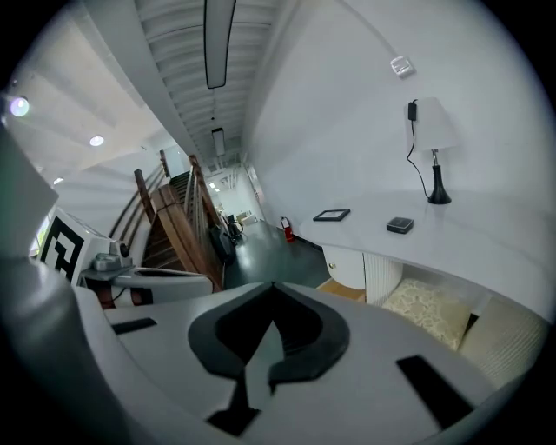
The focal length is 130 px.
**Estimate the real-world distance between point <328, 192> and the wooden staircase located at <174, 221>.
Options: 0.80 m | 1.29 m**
1.29 m

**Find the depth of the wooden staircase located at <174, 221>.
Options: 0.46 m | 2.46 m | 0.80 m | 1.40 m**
0.80 m

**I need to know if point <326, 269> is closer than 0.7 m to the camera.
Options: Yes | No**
No

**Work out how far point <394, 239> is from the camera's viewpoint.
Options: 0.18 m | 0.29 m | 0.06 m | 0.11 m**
0.29 m

